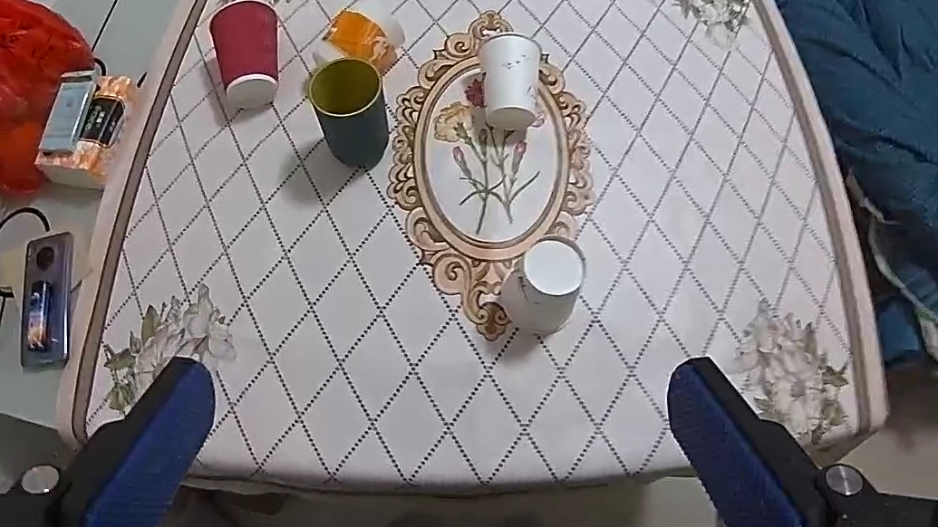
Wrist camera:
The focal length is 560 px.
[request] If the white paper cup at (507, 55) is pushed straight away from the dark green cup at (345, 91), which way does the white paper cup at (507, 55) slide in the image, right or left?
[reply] Right
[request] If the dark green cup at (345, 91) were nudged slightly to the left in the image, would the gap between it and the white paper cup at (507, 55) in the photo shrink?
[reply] No
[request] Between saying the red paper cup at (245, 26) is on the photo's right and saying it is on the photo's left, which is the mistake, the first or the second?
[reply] The first
